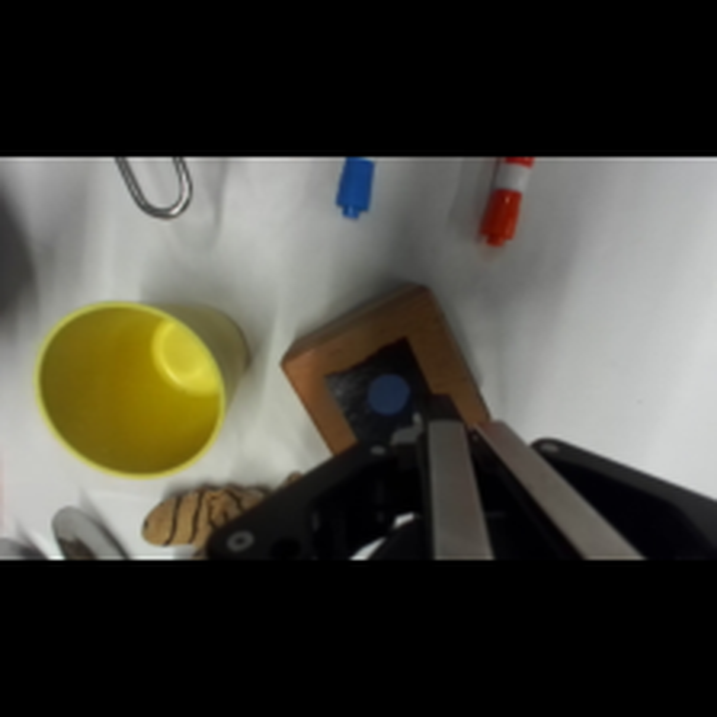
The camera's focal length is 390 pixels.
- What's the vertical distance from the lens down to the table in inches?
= 9.4
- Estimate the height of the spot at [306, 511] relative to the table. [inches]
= 6.3
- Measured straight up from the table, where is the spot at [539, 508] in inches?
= 6.6
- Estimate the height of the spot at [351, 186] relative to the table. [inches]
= 0.7
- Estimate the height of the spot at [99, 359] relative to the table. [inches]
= 1.8
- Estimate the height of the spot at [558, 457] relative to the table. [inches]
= 5.7
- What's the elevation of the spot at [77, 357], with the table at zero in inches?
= 2.4
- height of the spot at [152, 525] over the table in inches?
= 1.1
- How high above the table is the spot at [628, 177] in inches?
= 0.0
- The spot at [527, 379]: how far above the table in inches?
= 0.0
